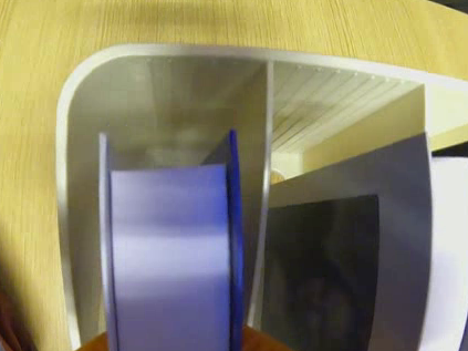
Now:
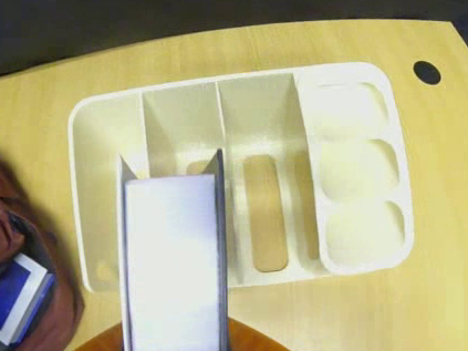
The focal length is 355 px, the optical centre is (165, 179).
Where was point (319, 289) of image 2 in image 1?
hidden
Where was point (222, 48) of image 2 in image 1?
out of view
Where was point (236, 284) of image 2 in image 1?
hidden
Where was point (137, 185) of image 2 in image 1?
moved
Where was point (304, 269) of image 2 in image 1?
hidden
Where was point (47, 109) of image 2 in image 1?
out of view
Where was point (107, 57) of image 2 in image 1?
out of view
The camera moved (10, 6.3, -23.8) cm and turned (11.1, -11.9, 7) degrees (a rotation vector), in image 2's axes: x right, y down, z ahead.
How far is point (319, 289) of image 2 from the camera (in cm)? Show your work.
Match in image 1: hidden, so can't triangulate
Depth ≈ 42.4 cm
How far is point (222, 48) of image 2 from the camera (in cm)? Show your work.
Match in image 1: out of view, so can't triangulate
Depth ≈ 58.4 cm
